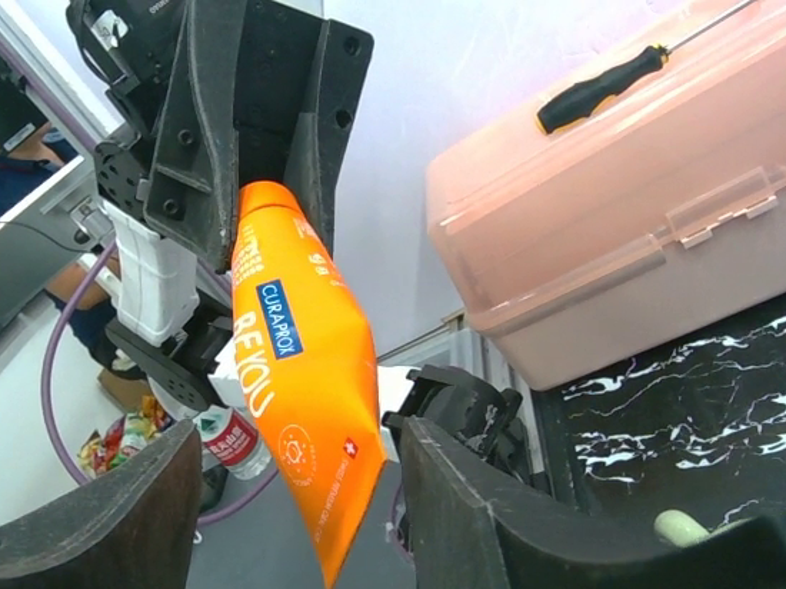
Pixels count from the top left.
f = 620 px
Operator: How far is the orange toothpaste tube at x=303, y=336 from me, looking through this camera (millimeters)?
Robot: About 156 mm
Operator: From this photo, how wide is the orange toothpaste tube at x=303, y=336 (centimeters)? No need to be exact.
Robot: About 3 cm
